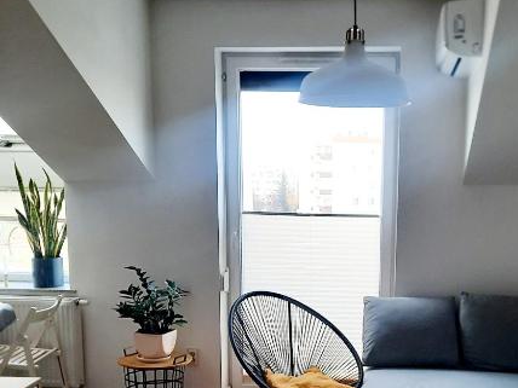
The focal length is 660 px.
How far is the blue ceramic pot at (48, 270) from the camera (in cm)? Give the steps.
Edge pixels: (48, 256), (48, 289)
Actual span ≈ 20.2 cm
Apparent span = 289 - 256 = 33 px
Distance = focal length × actual span / apparent span = 660 × 20.2 / 33 = 404.0 cm
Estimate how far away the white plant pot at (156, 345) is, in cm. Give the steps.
Edge pixels: (134, 345), (175, 345)
Actual span ≈ 22.9 cm
Apparent span = 175 - 134 = 41 px
Distance = focal length × actual span / apparent span = 660 × 22.9 / 41 = 368.6 cm
